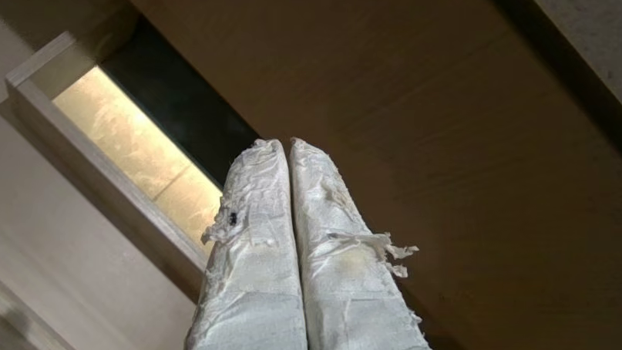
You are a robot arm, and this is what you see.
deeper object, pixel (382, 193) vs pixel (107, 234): Pixel (107, 234)
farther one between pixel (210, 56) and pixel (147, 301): Pixel (147, 301)
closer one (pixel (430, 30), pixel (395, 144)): Pixel (430, 30)
